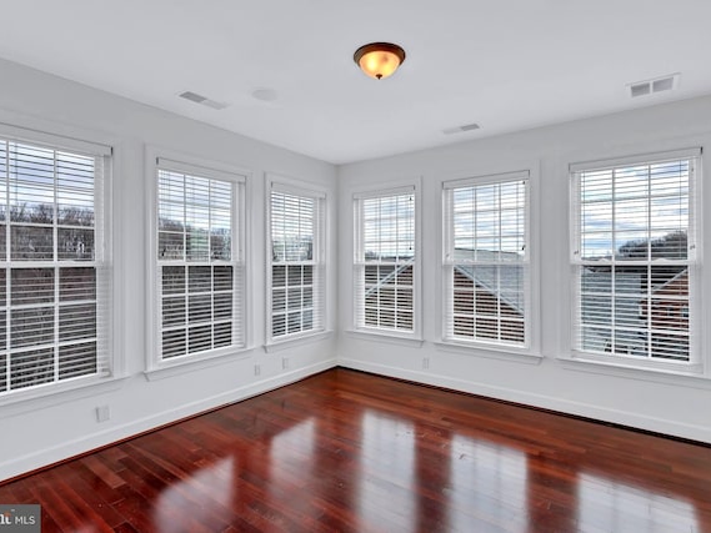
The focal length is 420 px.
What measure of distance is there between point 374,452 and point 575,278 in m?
2.38

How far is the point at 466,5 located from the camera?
7.02ft

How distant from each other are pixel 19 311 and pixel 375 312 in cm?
353

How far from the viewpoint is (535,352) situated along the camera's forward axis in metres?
4.05

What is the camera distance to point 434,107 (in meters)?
3.54

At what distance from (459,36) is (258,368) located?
3568 millimetres

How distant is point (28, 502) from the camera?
97.9 inches

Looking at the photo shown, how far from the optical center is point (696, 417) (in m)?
3.32

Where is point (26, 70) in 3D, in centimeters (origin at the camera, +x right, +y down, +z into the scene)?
(-219, -131, 280)

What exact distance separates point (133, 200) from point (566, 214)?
3.78 meters

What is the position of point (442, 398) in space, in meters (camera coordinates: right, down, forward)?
(0.90, 1.36, 4.33)

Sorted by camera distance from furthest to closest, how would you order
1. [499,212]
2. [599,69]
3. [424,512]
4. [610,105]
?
1. [499,212]
2. [610,105]
3. [599,69]
4. [424,512]

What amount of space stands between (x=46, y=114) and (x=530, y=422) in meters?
4.47

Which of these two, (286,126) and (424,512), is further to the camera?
(286,126)

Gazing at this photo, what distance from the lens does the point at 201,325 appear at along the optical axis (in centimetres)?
395

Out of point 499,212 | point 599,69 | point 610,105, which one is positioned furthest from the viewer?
point 499,212

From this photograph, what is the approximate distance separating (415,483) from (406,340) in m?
2.32

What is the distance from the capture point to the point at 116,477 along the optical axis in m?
2.75

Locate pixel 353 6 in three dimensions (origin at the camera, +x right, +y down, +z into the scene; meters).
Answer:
(-0.01, -1.33, 2.15)

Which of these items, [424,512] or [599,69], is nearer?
[424,512]

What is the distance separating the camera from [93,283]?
3.21 m

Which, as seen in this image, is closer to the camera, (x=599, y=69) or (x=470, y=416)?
(x=599, y=69)

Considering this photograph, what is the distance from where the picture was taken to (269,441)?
10.9 feet
